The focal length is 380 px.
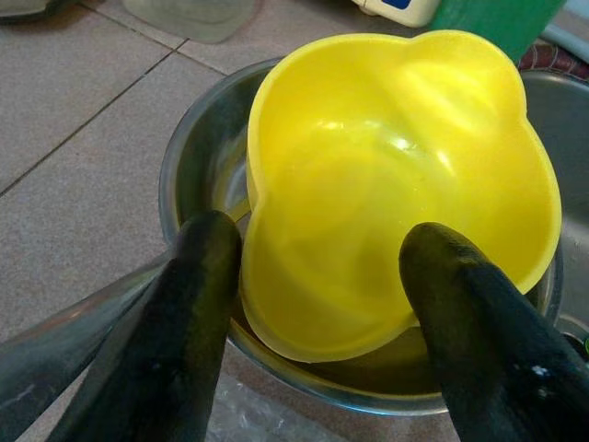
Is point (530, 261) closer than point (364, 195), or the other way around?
point (530, 261)

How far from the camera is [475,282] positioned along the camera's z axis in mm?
68

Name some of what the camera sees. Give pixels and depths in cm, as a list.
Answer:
- steel bowl (193, 184): 14.5 cm

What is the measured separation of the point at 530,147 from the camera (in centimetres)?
13.1

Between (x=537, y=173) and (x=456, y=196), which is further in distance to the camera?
(x=456, y=196)

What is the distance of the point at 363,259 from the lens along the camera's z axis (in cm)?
13.7

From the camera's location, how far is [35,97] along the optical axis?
187 mm

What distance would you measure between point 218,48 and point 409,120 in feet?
0.437

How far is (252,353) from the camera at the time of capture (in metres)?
0.107

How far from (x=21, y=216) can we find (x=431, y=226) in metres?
0.163

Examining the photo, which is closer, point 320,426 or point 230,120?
point 320,426

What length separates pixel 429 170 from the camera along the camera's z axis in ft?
0.526

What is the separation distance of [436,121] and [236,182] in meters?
0.089

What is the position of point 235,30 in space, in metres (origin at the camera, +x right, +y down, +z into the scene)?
(-0.038, -0.117, 0.231)

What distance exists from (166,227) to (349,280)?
6.7 centimetres

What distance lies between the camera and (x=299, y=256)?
0.132 metres

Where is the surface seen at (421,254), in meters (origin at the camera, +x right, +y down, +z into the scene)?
(0.031, 0.009, 0.090)

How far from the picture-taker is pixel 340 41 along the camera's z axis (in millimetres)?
132
